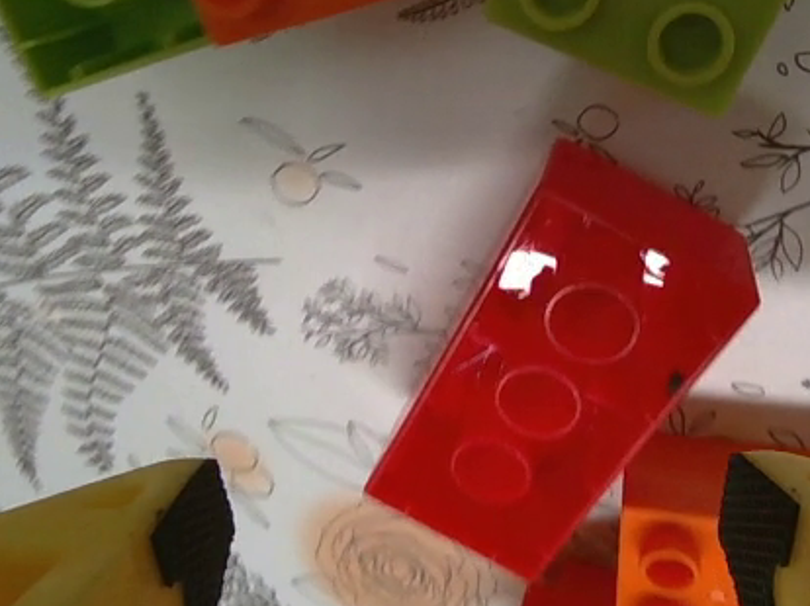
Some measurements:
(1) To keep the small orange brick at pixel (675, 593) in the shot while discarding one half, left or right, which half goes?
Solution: Left
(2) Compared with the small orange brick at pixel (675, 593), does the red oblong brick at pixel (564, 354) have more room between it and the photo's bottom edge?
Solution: Yes
